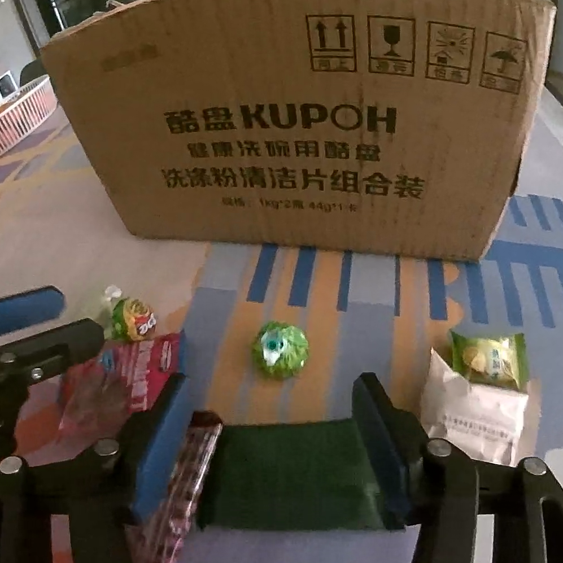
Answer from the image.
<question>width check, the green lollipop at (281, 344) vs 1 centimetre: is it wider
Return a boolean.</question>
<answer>true</answer>
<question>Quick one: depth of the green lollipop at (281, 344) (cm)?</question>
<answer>around 14.9 centimetres</answer>
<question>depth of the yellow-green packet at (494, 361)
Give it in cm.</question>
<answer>around 13.2 centimetres</answer>
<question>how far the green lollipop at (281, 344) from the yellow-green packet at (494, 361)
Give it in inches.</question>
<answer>around 3.9 inches</answer>
